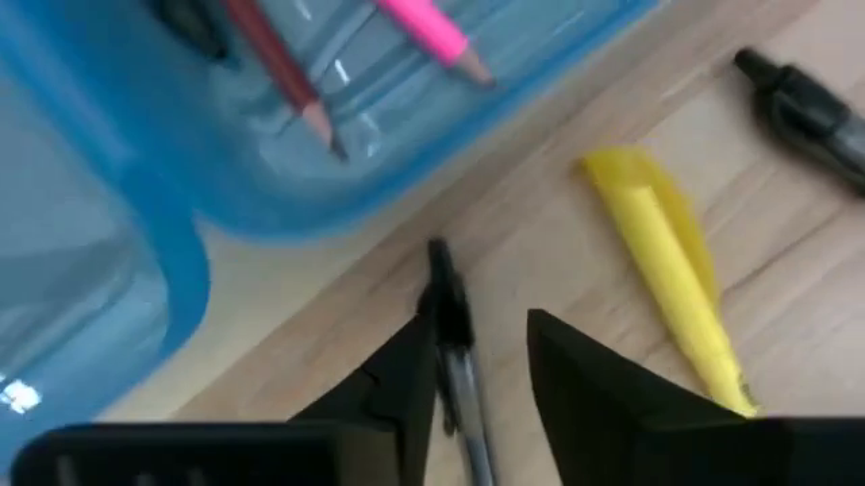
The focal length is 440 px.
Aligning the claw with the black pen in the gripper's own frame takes 0.006 meters to the left and 0.006 meters down.
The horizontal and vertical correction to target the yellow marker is 0.047 meters to the right and 0.015 meters up.
